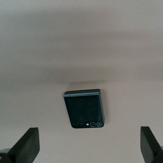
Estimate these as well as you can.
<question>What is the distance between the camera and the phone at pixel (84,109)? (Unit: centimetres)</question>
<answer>Approximately 34.1 cm</answer>
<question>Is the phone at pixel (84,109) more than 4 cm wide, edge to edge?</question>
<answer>Yes</answer>
